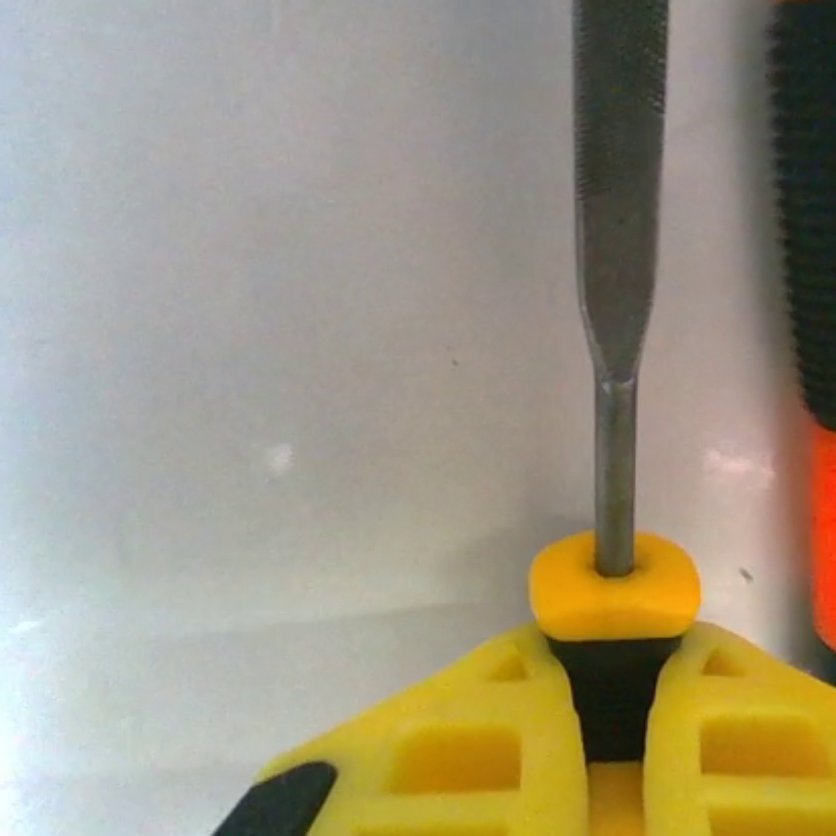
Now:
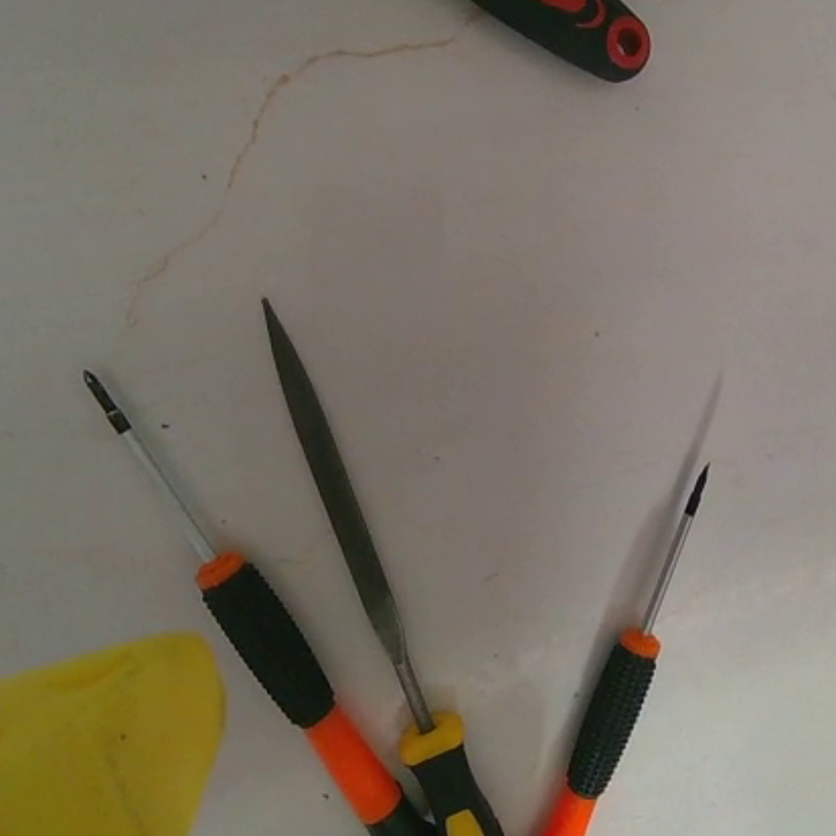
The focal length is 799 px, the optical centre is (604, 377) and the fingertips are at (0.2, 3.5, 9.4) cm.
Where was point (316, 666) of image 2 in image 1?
out of view
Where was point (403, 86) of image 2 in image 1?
out of view
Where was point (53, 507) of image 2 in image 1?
out of view
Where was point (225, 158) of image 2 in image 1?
out of view
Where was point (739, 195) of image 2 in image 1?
out of view
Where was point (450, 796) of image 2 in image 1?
out of view
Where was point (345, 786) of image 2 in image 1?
[827, 568]
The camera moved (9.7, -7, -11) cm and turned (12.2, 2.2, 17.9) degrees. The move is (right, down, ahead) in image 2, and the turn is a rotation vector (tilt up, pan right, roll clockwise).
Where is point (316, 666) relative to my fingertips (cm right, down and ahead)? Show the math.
In image 1: out of view, so can't triangulate
Depth ~ 19.2 cm
Right of the camera = (x - centre x) * depth / focal length = (316 - 604) * 19.2 / 799 = -6.9 cm
Down from the camera = (y - centre y) * depth / focal length = (666 - 377) * 19.2 / 799 = 6.9 cm
Offset = (right, down, depth) - fingertips = (-6.9, 6.9, 19.2) - (0.2, 3.5, 9.4) = (-7.1, 3.4, 9.8) cm
If I closed now, would that point be between the fingertips? no
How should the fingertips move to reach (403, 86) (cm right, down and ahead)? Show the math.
In image 1: out of view, so can't triangulate
Depth ~ 17.9 cm
Right of the camera = (x - centre x) * depth / focal length = (403 - 604) * 17.9 / 799 = -4.5 cm
Down from the camera = (y - centre y) * depth / focal length = (86 - 377) * 17.9 / 799 = -6.5 cm
Offset = (right, down, depth) - fingertips = (-4.5, -6.5, 17.9) - (0.2, 3.5, 9.4) = (-4.7, -10.0, 8.5) cm
If I closed now, would that point be between the fingertips? no
